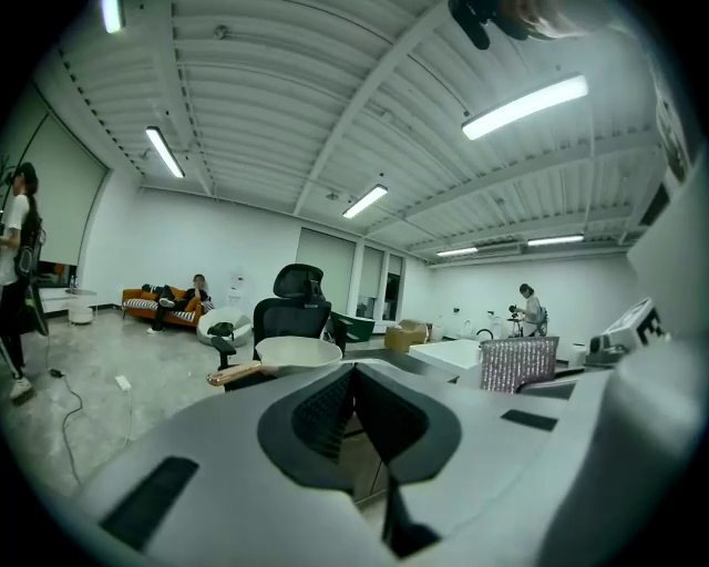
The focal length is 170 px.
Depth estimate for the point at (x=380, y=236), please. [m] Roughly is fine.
About 4.68 m.
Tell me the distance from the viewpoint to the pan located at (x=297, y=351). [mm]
About 663 mm.
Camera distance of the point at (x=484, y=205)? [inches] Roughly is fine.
About 94 in.
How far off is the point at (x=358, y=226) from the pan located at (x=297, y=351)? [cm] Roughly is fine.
About 409 cm.
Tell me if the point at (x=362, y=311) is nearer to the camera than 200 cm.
No.
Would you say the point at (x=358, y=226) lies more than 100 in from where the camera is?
Yes.
